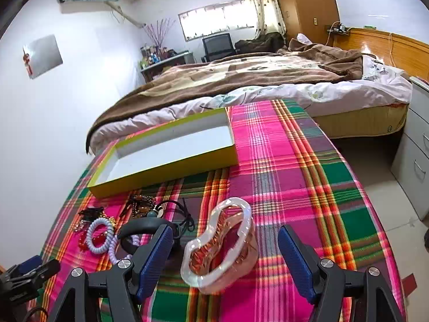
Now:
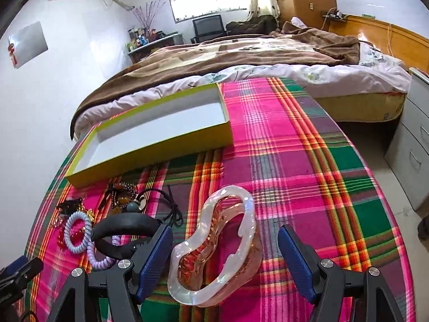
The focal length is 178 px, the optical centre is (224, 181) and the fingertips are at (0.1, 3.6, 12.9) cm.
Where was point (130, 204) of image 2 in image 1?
[149, 213]
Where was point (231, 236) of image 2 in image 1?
[233, 238]
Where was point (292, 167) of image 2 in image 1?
[288, 183]
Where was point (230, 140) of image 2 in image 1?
[235, 160]
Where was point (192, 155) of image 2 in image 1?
[203, 173]
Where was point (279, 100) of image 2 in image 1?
[281, 122]
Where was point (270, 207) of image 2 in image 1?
[267, 216]
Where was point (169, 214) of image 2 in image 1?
[183, 221]
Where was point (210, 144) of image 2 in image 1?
[218, 163]
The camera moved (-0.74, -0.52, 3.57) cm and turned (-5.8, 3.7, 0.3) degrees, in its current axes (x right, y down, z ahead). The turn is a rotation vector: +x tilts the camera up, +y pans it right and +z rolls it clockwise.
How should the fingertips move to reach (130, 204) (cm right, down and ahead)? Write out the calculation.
Same point in image 1: (149, 213)
Lens distortion: too large to triangulate
Depth by eye ≈ 16.7 cm
Right of the camera ≈ -9.9 cm
Down from the camera ≈ 2.4 cm
Offset = (right, down, depth) - fingertips = (-9.9, 2.4, 16.7) - (0.1, 3.6, 12.9) = (-10.0, -1.2, 3.8) cm
Would the fingertips close on that exact spot? no
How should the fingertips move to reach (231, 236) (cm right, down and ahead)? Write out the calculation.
Same point in image 1: (233, 238)
Lens distortion: small
With the camera's turn undone = (233, 238) rotated by (5.8, -3.7, -0.3) degrees = (222, 219)
Shift in y = 219 - 236 = -17 px
Pixels from centre = 219 - 181 = 38 px
Depth = (focal length * move down - pixels from centre * move ahead) / shift = (178 * (-0.52) - 38 * 3.57) / (-17) = (-92.56 - 135.66) / (-17) = -228.22 / (-17) = 13.4 cm
Right of the camera = (x - centre x) * depth / focal length = (231 - 224) * 13.4 / 178 = 0.5 cm
Down from the camera = (y - centre y) * depth / focal length = (236 - 181) * 13.4 / 178 = 4.1 cm
Offset = (right, down, depth) - fingertips = (0.5, 4.1, 13.4) - (0.1, 3.6, 12.9) = (0.4, 0.5, 0.5) cm
Would the fingertips close on that exact spot? yes
